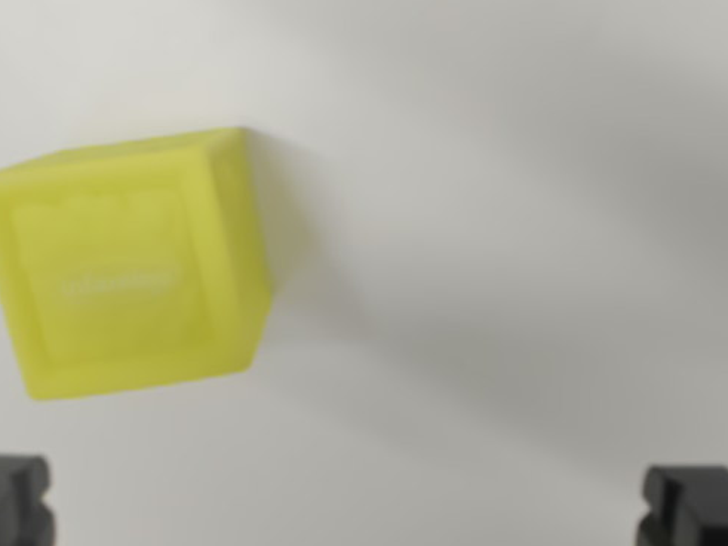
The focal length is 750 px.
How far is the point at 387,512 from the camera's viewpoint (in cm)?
24.9

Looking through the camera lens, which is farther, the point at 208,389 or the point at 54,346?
the point at 208,389

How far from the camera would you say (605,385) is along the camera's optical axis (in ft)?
0.781

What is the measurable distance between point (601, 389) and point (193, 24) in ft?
0.538

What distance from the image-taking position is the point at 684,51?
0.212 metres

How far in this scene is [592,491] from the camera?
0.813 ft

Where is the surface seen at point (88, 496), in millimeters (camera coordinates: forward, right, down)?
(246, -91, 73)

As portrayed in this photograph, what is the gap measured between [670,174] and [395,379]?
102 millimetres

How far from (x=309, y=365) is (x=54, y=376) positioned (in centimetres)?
8.0

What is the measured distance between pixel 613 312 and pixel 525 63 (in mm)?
80

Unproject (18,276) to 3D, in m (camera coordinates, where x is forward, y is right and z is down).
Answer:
(0.175, -0.080, 0.001)

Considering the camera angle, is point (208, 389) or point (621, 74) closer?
point (621, 74)

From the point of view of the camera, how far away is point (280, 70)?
21.2cm

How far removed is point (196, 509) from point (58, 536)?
48mm

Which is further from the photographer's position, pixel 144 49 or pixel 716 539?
pixel 144 49

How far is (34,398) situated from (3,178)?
0.173 ft

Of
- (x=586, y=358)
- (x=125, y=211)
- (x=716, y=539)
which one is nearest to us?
(x=716, y=539)

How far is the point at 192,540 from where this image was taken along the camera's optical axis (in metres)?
0.251

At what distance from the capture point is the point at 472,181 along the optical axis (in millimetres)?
221

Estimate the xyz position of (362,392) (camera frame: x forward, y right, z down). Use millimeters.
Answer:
(238, 0, 38)

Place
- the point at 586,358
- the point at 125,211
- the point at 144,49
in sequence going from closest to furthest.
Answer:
the point at 125,211
the point at 144,49
the point at 586,358

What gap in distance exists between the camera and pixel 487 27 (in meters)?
0.210

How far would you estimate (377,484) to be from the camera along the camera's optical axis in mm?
247
